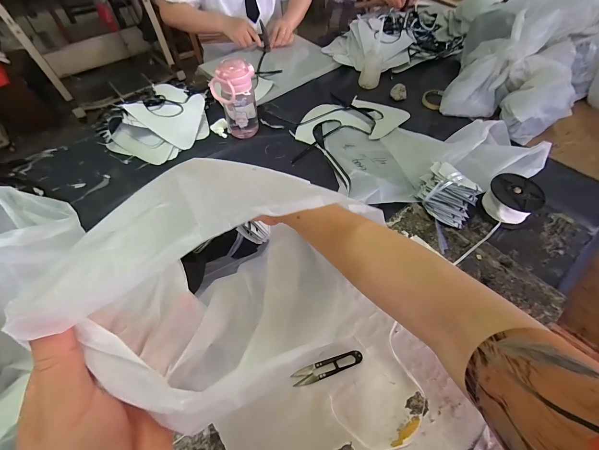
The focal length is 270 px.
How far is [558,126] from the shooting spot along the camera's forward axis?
0.728 m

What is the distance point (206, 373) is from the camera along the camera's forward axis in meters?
0.201

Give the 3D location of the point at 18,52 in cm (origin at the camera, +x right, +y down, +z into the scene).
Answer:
(-174.9, -107.3, 167.1)

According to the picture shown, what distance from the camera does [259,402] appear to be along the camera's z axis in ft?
1.189

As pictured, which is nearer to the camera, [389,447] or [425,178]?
[389,447]

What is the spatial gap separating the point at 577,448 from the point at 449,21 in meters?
1.387

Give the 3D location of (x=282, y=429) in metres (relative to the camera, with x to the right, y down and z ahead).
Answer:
(-0.022, 0.266, 0.350)

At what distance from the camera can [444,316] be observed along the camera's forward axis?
0.745 feet

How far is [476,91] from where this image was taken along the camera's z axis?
728mm

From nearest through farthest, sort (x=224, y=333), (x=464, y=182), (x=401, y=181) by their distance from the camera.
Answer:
(x=224, y=333) → (x=464, y=182) → (x=401, y=181)

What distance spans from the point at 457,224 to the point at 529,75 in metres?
0.475

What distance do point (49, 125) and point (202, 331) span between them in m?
2.643

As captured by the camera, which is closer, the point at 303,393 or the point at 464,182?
the point at 303,393

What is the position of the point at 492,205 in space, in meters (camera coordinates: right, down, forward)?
(0.383, -0.039, 0.532)

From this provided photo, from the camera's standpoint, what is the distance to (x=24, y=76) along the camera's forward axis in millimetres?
1763

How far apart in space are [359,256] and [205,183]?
0.156 m

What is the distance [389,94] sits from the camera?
0.835 meters

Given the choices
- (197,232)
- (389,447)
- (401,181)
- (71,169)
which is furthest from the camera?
(71,169)

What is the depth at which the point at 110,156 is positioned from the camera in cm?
68.2

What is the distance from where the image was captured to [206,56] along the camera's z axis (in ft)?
3.611

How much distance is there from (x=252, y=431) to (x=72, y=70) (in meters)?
2.547

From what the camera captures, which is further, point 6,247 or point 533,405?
point 6,247

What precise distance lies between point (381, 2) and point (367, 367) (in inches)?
57.10
